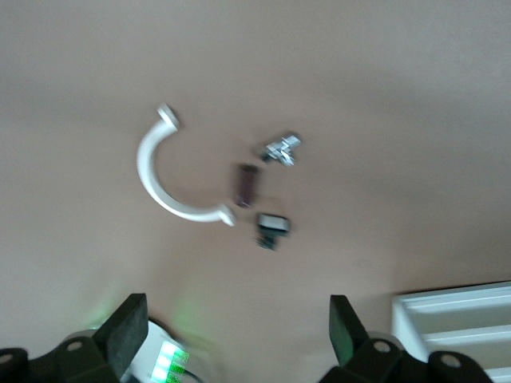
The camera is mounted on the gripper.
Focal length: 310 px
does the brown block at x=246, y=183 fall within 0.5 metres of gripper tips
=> yes
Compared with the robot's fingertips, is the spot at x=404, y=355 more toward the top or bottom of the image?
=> bottom
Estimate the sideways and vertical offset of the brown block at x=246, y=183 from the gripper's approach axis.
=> left: 0.008 metres, up: 0.052 metres
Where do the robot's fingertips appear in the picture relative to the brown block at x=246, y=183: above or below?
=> below
